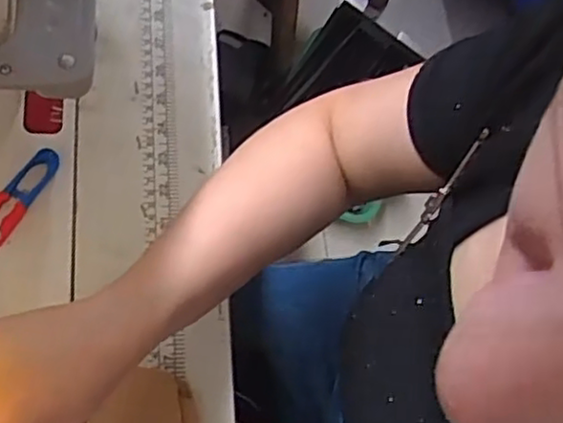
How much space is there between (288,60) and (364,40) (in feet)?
0.65

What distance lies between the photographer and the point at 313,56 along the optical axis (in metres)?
1.32

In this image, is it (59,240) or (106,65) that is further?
(106,65)

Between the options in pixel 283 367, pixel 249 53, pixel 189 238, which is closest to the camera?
pixel 189 238

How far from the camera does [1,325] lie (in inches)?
11.26

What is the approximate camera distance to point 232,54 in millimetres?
1193

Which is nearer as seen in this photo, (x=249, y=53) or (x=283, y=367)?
(x=283, y=367)

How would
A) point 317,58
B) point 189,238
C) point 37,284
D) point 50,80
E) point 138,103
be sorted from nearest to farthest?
point 189,238
point 50,80
point 37,284
point 138,103
point 317,58

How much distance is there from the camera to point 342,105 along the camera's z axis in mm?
446

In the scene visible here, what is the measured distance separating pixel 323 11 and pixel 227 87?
16.18 inches

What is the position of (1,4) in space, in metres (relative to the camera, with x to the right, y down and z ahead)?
(-0.177, -0.131, 0.425)

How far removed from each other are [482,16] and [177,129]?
4.338 ft

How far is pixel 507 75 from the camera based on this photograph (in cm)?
31.4

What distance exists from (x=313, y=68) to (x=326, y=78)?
0.123 feet

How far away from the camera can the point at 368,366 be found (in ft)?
1.21

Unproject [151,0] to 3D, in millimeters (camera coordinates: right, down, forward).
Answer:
(-107, -174, 559)

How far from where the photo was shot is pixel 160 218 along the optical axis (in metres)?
0.50

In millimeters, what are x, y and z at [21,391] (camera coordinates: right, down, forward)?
(-105, 73, 272)

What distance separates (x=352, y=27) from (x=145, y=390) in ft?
3.52

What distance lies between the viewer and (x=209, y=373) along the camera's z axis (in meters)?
0.46

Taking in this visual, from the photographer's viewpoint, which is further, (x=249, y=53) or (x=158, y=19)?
(x=249, y=53)

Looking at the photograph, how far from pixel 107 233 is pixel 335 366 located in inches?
9.92

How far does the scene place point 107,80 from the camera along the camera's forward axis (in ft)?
1.76
